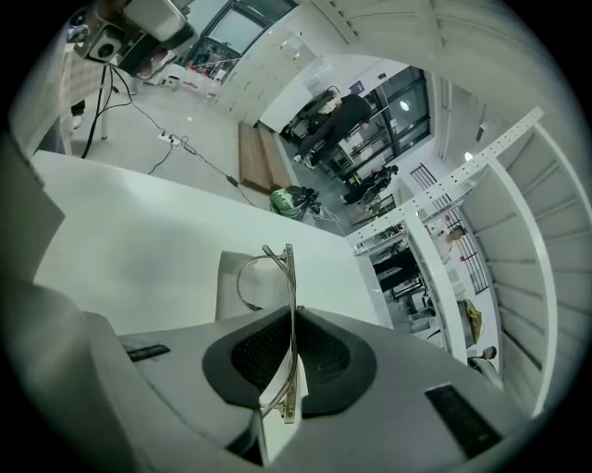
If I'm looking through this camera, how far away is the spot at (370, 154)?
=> 4.110 m
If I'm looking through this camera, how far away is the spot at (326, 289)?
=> 0.287 m
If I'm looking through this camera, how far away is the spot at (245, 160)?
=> 1.549 m
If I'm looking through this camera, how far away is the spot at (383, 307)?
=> 0.805 m
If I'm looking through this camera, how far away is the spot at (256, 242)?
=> 0.217 m
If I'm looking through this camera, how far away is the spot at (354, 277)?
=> 0.425 m
